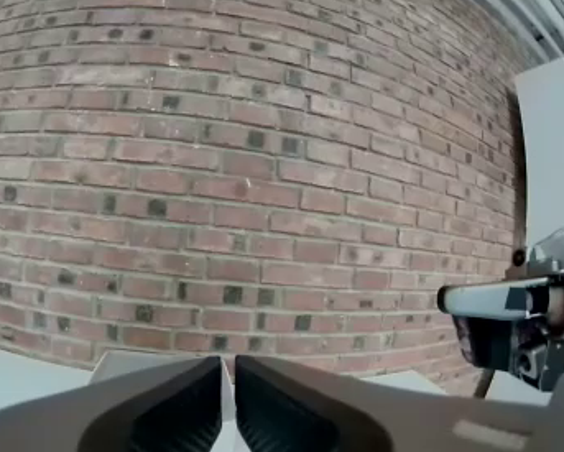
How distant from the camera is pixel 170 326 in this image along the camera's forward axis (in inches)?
19.14

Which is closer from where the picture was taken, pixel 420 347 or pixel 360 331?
pixel 360 331

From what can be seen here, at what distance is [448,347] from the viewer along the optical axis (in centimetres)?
78.1

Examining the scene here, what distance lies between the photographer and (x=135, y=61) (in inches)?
17.78

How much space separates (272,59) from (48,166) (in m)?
0.584

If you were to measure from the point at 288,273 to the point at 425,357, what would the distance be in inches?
23.46

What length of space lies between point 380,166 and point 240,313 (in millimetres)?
515

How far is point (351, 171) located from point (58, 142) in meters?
0.697

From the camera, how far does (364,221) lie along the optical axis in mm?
639

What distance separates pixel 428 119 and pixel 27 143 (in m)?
1.096

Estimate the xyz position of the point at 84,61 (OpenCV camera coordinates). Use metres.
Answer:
(-0.441, -0.403, 0.410)

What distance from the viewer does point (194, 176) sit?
501mm

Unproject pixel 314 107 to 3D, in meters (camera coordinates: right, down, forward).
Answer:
(0.087, -0.291, 0.592)

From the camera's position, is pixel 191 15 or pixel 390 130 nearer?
pixel 191 15

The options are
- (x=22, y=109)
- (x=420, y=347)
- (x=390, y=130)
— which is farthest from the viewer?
(x=420, y=347)

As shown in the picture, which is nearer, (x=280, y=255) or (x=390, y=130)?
(x=280, y=255)

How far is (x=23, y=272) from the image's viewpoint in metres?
0.371

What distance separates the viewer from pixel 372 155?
2.120 feet

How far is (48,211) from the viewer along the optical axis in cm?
39.4

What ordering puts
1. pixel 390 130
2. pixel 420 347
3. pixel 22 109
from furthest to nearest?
pixel 420 347, pixel 390 130, pixel 22 109

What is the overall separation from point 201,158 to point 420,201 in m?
0.611

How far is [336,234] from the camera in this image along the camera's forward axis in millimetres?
612

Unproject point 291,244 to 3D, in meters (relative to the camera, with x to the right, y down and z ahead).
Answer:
(0.023, 0.041, 0.575)
